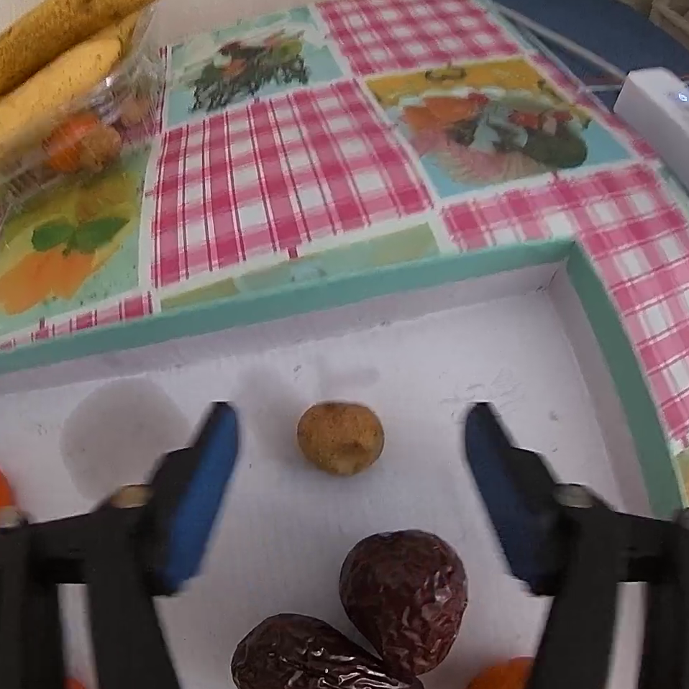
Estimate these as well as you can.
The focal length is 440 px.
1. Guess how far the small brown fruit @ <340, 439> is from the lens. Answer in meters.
Approximately 0.118 meters.
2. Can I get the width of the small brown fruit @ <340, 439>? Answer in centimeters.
Looks like 2.6 centimeters.
